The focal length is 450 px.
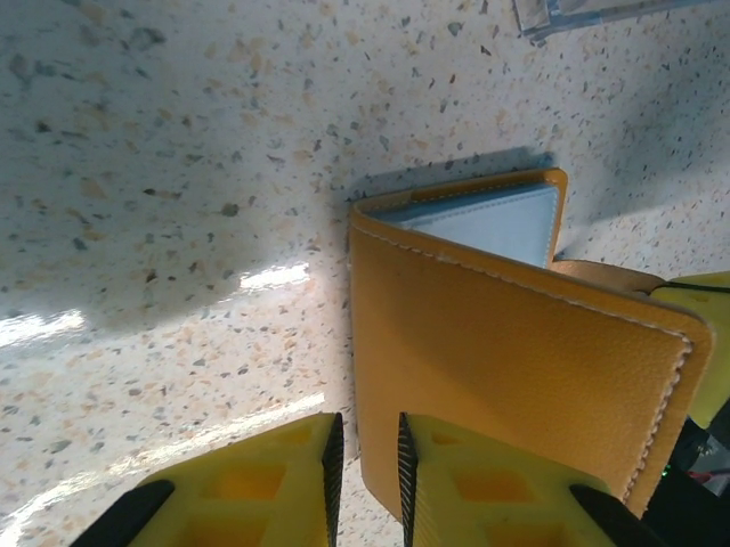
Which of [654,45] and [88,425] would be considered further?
[654,45]

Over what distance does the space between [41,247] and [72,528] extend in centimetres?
8.1

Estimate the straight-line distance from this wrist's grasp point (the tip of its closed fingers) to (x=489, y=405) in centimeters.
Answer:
2.8

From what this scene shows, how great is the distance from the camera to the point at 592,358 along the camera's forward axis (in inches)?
3.10

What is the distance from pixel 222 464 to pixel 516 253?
0.10m

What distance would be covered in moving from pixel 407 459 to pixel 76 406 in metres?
0.08

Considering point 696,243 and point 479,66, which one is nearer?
point 479,66

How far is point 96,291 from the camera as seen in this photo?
0.10m

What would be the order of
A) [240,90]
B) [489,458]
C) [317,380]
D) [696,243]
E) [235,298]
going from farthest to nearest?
1. [696,243]
2. [317,380]
3. [235,298]
4. [240,90]
5. [489,458]

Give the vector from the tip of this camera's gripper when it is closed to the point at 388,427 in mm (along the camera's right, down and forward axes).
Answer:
(6, 12, 38)

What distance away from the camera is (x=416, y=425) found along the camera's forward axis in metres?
0.08

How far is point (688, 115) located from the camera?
176 millimetres

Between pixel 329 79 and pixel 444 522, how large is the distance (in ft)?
0.29

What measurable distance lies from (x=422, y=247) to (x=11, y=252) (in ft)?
0.27

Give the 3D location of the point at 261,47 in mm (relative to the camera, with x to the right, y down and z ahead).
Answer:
(-21, -46, 90)

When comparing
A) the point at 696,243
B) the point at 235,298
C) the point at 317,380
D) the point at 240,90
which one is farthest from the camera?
the point at 696,243

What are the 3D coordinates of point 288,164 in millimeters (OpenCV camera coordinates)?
(-18, -25, 104)

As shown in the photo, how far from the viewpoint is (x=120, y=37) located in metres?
0.08

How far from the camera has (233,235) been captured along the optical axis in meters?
0.10

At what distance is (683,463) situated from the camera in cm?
38.9

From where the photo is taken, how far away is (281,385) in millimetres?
132

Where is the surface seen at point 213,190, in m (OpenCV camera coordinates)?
(-0.033, -0.018, 0.098)

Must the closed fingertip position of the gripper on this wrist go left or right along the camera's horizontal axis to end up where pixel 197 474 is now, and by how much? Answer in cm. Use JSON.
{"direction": "left", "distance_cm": 2.6}

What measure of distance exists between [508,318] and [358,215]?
0.143 ft

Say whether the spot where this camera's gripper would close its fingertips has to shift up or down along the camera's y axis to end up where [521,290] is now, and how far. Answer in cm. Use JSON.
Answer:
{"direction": "up", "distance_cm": 3.1}

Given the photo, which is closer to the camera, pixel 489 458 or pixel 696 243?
pixel 489 458

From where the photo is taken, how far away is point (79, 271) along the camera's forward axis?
0.301 feet
